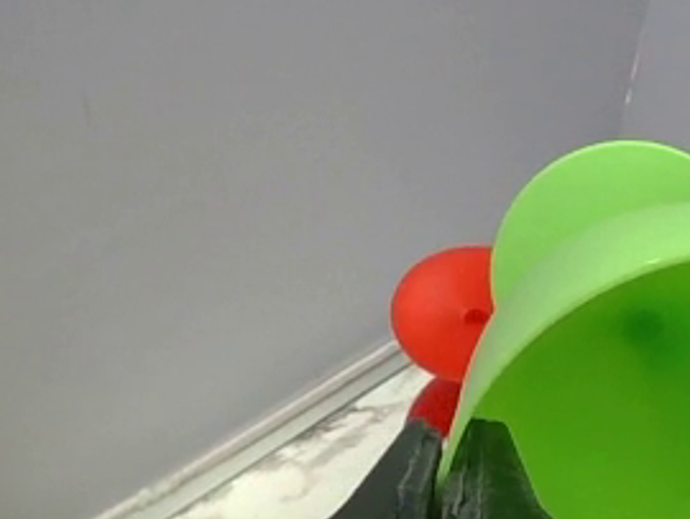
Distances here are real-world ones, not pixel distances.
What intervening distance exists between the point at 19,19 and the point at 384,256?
380mm

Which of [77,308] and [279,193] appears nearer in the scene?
[77,308]

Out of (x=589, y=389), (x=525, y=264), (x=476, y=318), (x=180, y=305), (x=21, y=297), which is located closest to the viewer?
(x=589, y=389)

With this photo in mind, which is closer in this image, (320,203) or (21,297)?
(21,297)

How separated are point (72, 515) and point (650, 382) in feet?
2.163

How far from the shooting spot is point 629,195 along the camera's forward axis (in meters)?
0.261

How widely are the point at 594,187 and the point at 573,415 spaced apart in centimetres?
9.9

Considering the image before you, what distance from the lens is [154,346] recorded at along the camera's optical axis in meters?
0.732

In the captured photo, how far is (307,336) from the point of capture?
0.838m

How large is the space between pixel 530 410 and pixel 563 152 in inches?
31.59

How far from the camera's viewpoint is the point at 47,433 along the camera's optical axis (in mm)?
708

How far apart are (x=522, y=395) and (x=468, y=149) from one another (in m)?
0.684

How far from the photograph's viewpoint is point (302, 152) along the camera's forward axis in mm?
726

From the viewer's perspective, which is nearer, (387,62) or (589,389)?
(589,389)

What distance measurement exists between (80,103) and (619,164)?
40.3 centimetres

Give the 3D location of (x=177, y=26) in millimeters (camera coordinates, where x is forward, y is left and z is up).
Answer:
(610, 95, 134)

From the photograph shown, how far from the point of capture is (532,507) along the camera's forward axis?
10.3 cm

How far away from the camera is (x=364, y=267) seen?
2.756 ft

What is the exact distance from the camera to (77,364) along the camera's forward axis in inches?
27.39

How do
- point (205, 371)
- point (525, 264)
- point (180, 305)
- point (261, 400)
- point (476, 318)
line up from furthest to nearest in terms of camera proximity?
1. point (261, 400)
2. point (205, 371)
3. point (180, 305)
4. point (476, 318)
5. point (525, 264)

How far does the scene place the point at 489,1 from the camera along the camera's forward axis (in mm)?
771

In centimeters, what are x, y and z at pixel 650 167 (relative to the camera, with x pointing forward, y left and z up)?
(26.1, -8.1, 2.5)

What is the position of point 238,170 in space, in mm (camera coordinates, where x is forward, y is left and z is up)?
(697, 69, 59)
